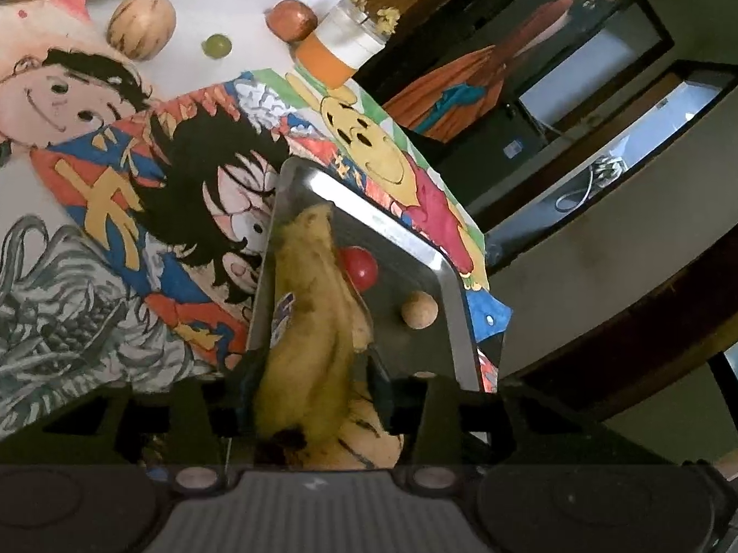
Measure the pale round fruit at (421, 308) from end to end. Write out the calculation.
Physical span ≈ 2.8 cm
Endpoints: (408, 326), (431, 296)
Apparent span = √((431 − 408)² + (326 − 296)²) = 38 px
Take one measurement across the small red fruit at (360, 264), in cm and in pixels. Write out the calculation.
Physical span ≈ 2.9 cm
Endpoints: (351, 246), (371, 286)
Apparent span = √((371 − 351)² + (286 − 246)²) = 45 px
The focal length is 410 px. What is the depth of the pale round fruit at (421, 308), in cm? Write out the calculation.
Depth = focal length × physical span ÷ apparent span = 410 × 2.8 ÷ 38 = 30.2 cm
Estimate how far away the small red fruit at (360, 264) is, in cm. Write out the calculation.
Depth = focal length × physical span ÷ apparent span = 410 × 2.9 ÷ 45 = 26.4 cm
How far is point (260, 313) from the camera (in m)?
0.194
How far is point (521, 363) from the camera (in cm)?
110.1
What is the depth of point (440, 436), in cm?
7.3
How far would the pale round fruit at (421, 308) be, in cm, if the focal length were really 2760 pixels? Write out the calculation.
Depth = focal length × physical span ÷ apparent span = 2760 × 2.8 ÷ 38 = 203.4 cm
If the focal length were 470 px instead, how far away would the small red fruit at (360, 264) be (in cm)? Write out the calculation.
Depth = focal length × physical span ÷ apparent span = 470 × 2.9 ÷ 45 = 30.3 cm
